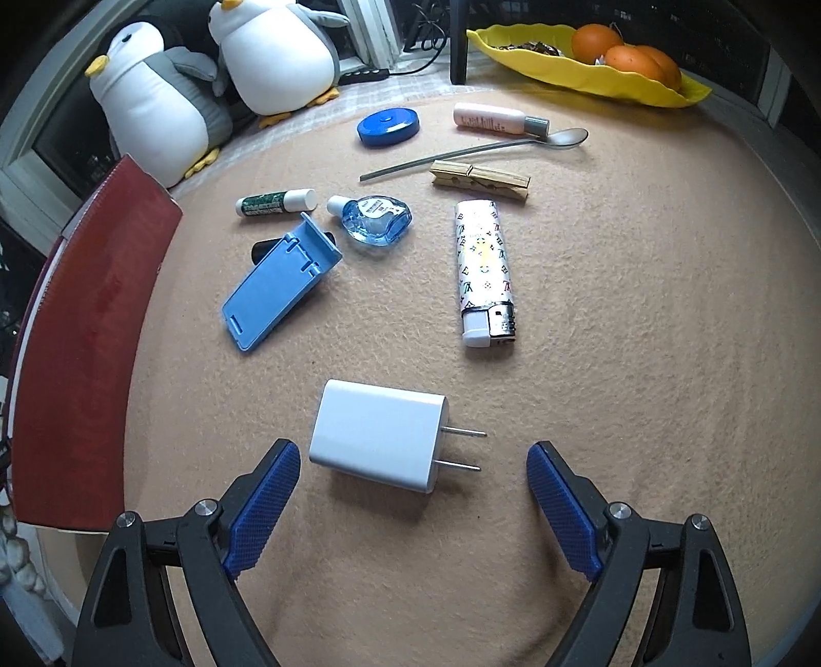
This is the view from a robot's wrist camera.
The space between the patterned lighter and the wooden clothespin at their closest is 16 millimeters.
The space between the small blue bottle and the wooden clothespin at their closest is 35 millimeters.
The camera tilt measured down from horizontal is 63 degrees.
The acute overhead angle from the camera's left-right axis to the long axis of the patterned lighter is 88 degrees.
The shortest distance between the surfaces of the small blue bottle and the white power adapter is 76 millimeters.
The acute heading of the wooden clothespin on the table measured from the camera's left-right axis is 25 degrees.
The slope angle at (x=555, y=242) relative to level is 0 degrees.
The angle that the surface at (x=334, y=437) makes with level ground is 1 degree.
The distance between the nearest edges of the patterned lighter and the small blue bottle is 23 millimeters.
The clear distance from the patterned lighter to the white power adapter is 28 millimeters.
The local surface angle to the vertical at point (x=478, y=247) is 88 degrees.
